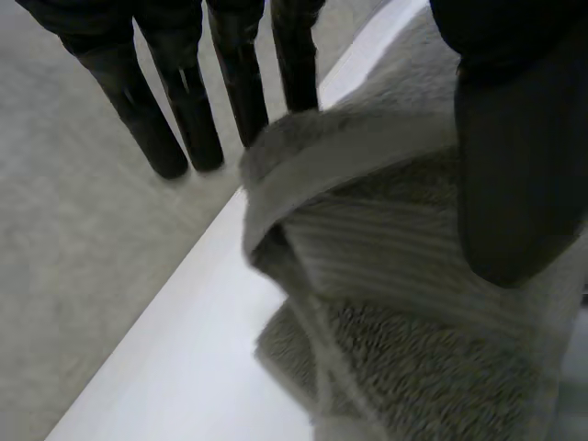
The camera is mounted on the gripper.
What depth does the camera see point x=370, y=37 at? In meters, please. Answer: I'd estimate 0.690 meters.
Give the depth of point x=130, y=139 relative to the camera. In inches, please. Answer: About 22.0 inches.
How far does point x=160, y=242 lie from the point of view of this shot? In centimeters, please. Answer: I'd say 57.9 centimeters.
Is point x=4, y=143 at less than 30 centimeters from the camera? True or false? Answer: false
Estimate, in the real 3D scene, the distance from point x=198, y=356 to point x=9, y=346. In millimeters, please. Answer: approx 305 millimeters
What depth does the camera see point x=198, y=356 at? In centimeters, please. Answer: It's 36.7 centimeters away.
